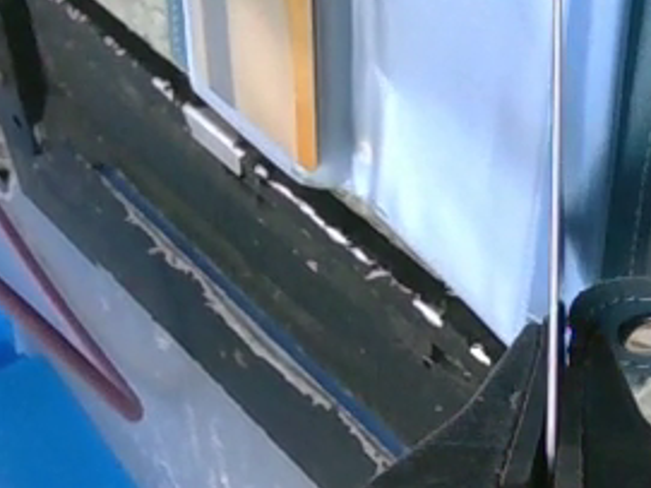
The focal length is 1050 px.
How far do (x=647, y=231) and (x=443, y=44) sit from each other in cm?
5.2

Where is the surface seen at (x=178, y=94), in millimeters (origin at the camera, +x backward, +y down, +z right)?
(-324, -44, -40)

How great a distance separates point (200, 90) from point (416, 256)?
0.070 metres

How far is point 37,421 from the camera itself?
0.606m

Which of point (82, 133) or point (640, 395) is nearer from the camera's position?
point (640, 395)

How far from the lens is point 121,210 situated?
39.2 cm

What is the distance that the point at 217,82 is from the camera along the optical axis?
0.262 metres

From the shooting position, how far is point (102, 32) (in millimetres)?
351

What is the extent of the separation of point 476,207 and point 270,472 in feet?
0.718

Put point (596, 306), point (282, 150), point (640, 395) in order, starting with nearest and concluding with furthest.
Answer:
point (596, 306) → point (640, 395) → point (282, 150)

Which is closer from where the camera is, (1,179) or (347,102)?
(347,102)

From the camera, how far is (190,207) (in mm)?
352

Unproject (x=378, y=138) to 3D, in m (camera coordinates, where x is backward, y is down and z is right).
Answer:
(-0.221, -0.022, 0.011)

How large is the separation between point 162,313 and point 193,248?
0.157 ft

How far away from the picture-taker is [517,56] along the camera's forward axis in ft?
0.556

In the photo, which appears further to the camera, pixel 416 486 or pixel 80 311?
pixel 80 311

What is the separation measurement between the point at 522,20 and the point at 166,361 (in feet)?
0.971

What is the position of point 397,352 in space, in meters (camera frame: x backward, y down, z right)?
(-0.275, 0.028, 0.019)

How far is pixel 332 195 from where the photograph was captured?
27.0 cm

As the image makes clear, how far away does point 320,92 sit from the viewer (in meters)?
0.223

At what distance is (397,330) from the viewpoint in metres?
0.271

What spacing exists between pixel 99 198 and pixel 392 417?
0.530 feet

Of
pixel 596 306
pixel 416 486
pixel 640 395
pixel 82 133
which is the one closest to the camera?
pixel 416 486
